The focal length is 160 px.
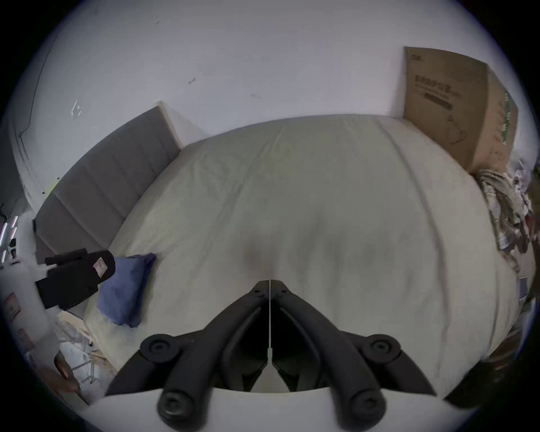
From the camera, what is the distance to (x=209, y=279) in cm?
28.5

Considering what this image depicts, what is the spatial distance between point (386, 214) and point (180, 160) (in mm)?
970

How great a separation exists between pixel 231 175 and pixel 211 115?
2.122 ft

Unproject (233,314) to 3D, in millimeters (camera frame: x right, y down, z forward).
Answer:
(-18, 49, 68)

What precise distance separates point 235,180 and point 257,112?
2.004 feet

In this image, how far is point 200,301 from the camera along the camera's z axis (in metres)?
0.258

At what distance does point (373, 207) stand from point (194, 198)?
504 millimetres

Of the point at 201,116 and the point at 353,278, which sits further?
the point at 201,116

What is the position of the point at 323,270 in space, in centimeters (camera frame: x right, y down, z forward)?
(9.1, 9.2, 25.3)

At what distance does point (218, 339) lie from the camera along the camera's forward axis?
0.049m

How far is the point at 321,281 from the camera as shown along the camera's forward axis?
0.241 metres

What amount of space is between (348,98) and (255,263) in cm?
99.1

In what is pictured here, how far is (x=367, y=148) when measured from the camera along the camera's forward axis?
18.63 inches

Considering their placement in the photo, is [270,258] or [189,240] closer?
[270,258]

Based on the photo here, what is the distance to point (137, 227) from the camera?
47.0cm

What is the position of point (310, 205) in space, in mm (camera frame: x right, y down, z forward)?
(92, -25, 352)

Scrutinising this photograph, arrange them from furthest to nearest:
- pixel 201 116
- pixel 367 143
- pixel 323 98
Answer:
pixel 201 116 → pixel 323 98 → pixel 367 143

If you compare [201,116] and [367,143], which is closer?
[367,143]

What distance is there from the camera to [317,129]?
64.1 cm

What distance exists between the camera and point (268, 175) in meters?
0.461

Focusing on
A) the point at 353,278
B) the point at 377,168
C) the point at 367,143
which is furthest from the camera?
the point at 367,143

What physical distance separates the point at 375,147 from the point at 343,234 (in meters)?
0.421

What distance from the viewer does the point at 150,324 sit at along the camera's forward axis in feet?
0.764
